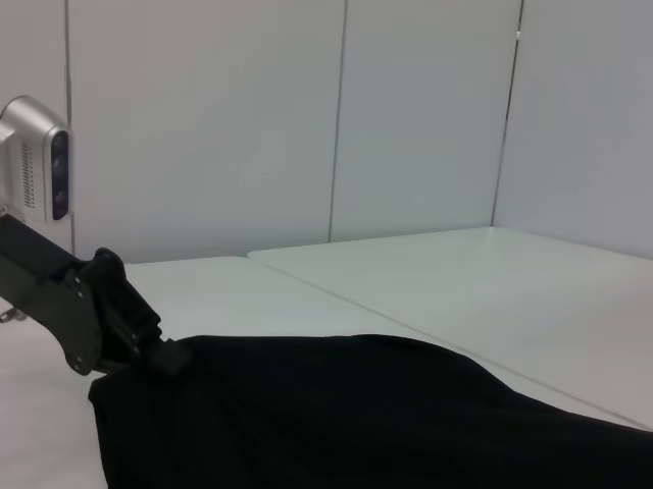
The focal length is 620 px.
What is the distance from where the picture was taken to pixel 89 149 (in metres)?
0.786

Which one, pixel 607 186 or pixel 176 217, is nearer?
pixel 176 217

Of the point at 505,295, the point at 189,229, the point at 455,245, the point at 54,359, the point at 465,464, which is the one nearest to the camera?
the point at 465,464

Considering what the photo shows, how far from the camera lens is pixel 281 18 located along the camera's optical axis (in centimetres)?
89.0

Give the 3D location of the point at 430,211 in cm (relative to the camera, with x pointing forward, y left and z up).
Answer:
(113.8, -17.9, 6.3)

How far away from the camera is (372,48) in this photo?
38.84 inches

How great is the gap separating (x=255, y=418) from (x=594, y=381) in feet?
0.964

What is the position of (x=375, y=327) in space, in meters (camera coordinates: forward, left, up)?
(0.611, -0.043, -0.081)

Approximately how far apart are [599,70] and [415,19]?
1.054 ft

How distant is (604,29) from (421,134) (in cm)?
34.1

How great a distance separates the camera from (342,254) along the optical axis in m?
0.927

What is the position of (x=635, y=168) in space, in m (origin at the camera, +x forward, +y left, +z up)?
(1.016, -0.492, 0.126)

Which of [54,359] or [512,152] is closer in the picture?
[54,359]

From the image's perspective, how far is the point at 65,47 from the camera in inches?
29.43

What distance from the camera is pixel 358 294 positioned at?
2.359ft

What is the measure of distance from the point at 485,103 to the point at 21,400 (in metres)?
0.954

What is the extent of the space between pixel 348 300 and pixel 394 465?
0.363 meters

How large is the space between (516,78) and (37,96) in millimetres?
827

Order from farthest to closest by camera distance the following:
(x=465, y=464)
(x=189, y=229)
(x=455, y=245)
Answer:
(x=455, y=245), (x=189, y=229), (x=465, y=464)

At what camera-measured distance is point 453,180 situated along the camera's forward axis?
1.153 m

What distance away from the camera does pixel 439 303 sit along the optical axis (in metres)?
0.713

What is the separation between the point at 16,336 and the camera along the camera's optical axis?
0.533 m

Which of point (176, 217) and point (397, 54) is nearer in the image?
point (176, 217)
